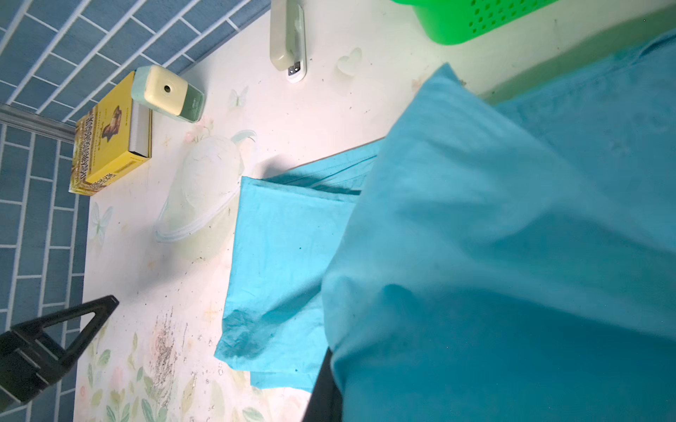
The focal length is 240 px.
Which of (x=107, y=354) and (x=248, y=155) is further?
(x=107, y=354)

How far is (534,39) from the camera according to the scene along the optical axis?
207 mm

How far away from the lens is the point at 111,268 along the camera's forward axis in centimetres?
50.8

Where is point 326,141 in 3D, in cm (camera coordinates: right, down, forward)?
(-1.6, -8.6, 29.2)

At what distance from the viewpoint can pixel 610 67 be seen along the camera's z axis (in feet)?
0.565

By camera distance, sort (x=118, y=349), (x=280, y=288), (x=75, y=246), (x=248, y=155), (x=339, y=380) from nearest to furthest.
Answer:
(x=339, y=380)
(x=280, y=288)
(x=248, y=155)
(x=118, y=349)
(x=75, y=246)

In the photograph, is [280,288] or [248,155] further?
[248,155]

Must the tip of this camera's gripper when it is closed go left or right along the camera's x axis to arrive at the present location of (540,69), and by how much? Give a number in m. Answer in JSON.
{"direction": "right", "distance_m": 0.171}

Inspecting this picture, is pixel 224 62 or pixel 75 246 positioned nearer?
pixel 224 62

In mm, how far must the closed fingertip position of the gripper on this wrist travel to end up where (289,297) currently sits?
165

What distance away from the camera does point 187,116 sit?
0.405 m

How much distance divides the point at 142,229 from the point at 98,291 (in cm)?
20.3

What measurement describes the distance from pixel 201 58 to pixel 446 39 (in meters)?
0.450

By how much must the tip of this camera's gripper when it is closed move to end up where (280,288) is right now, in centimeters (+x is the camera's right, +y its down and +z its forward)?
(-6.4, 2.1, 15.9)

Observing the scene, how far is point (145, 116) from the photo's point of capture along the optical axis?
48.6cm

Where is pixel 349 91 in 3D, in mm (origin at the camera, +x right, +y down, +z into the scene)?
(12, -141, 287)

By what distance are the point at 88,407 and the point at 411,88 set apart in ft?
2.646

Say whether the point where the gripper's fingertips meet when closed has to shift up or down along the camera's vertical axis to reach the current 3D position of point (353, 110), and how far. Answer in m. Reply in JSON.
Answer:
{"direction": "up", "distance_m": 0.167}

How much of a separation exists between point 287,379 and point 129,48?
1.968 feet

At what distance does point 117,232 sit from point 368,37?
0.613m

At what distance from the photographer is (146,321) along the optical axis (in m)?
0.425

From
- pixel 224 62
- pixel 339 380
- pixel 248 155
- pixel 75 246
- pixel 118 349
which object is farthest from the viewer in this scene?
pixel 75 246

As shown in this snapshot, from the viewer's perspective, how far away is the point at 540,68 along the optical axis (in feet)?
0.663

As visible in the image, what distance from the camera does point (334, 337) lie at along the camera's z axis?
97 millimetres

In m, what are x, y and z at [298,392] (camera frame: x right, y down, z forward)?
(-0.047, 0.184, 0.267)

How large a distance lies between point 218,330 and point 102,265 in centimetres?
40.6

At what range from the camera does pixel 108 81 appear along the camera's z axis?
1.658ft
